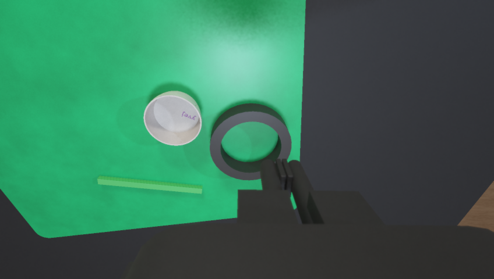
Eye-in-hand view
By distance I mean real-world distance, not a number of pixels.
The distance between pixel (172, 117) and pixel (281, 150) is 0.140 m.
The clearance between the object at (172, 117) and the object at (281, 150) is 0.016 m.
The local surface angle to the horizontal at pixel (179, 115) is 0 deg.
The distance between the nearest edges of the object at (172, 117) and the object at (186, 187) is 0.084 m.
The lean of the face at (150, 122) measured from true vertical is 8 deg.
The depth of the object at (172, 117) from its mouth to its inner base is 0.023 m.
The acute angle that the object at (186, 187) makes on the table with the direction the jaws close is 9 deg.
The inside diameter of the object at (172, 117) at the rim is 0.061 m.
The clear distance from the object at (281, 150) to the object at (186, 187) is 0.053 m.
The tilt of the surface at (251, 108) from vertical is 0 deg.
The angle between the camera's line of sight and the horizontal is 59 deg.
